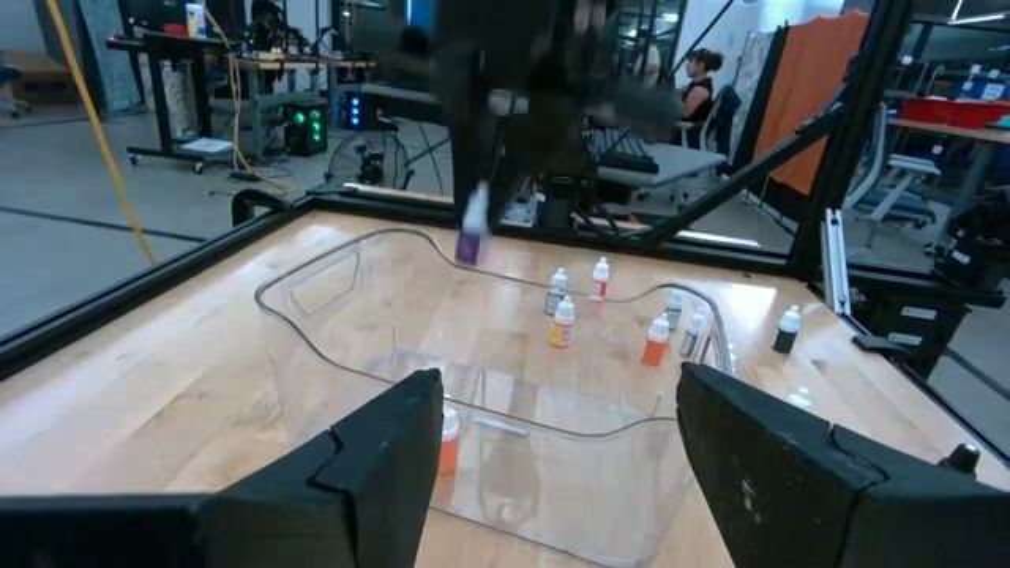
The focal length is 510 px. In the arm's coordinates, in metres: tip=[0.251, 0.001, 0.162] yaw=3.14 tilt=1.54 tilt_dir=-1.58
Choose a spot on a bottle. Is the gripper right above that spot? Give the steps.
Bottle: at (471, 237)
Spot straight below the gripper: below the picture
Error right in the picture ≈ -0.030 m
Error up in the picture ≈ 0.199 m
Picture right, in the arm's axes = (cos(yaw), sin(yaw)) = (cos(3.14), sin(3.14)) = (-1.000, 0.002)
Picture up, in the arm's axes = (-sin(yaw), cos(yaw)) = (-0.002, -1.000)
Move = error right × picture right + error up × picture up = -0.030 × (-1.000, 0.002) + 0.199 × (-0.002, -1.000) = (0.030, -0.199) m
New position = tip + move = (0.251, 0.001) + (0.030, -0.199) = (0.281, -0.198) m
Length of the move = √(0.030² + (-0.199)²) = 0.201 m
Lined up (within 0.02 m)? 0.201 ≥ 0.02, so no
